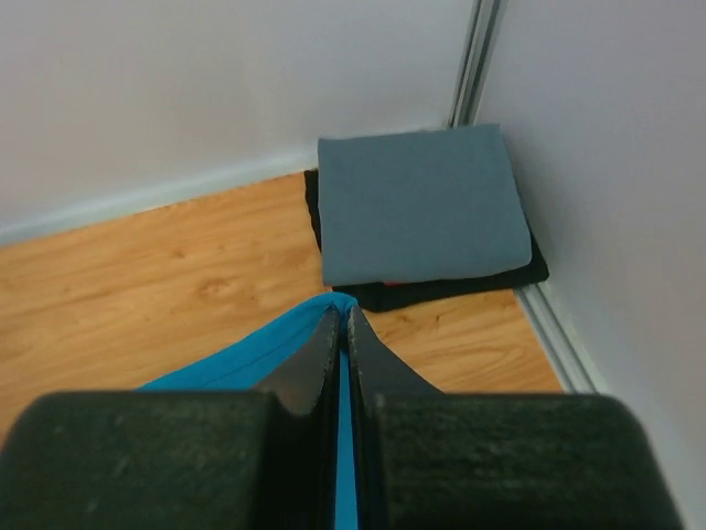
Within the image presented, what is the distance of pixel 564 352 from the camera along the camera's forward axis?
502mm

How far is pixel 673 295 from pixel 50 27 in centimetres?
63.1

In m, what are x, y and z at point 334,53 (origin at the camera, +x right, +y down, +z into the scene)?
(-0.016, -0.257, 0.521)

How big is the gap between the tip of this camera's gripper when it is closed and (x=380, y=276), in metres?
0.32

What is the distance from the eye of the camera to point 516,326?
0.51m

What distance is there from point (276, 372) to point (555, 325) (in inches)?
20.05

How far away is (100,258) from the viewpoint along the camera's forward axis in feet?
1.88

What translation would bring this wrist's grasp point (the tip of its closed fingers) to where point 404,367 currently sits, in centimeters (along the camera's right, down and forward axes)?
(1.3, 0.2, -5.5)

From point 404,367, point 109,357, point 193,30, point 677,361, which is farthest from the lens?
point 109,357

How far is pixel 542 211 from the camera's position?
0.53 metres

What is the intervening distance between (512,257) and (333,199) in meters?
0.21

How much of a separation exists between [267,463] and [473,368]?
488 mm

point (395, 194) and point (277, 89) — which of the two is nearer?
point (395, 194)

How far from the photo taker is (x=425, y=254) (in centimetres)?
46.2

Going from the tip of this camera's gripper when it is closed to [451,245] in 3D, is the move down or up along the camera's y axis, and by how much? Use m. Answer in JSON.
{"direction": "up", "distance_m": 0.039}

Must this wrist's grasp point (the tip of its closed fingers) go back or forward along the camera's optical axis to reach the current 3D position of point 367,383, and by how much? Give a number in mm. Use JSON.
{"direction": "back", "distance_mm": 66}

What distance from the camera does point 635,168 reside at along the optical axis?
1.236 ft

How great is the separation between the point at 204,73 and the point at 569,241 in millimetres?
468

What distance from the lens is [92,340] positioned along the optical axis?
0.52 meters

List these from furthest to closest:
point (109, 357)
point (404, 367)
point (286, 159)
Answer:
point (286, 159) → point (109, 357) → point (404, 367)

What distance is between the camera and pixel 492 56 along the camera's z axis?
548mm

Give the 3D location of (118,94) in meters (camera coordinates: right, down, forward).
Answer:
(-0.263, -0.193, 0.484)

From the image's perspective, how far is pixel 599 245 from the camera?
0.45 metres

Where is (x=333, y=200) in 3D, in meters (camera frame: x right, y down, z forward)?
(-0.017, -0.073, 0.499)

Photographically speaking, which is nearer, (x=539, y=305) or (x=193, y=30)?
(x=193, y=30)

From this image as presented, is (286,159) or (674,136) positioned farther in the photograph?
(286,159)

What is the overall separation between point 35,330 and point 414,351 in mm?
468
